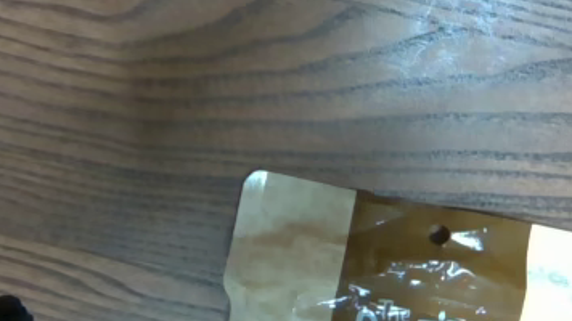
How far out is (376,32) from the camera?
0.620 feet

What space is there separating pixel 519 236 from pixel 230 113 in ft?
0.40

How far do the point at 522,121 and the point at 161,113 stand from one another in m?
0.14

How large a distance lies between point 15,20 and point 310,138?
0.396 ft

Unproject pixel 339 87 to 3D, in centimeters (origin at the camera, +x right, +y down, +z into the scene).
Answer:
(2.0, -2.8, 19.5)

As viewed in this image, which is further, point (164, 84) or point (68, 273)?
point (68, 273)

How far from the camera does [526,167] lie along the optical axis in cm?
19.7

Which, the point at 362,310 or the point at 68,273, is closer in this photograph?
the point at 362,310

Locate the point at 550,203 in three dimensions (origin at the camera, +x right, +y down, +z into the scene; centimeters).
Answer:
(10.3, 1.6, 20.0)

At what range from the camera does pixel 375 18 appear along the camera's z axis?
18.8cm

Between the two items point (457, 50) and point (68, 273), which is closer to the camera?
point (457, 50)

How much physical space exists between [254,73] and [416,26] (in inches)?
2.44

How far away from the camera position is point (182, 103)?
201 millimetres

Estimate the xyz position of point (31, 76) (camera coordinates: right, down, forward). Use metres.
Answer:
(-0.098, -0.033, 0.203)

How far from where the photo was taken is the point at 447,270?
0.639 feet

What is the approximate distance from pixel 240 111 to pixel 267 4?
1.63 inches

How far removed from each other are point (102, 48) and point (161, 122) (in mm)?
35

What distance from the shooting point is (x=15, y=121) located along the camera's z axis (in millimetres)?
208

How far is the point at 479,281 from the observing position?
19.4 centimetres

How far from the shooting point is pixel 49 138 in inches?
8.20

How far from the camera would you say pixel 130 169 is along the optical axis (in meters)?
0.21
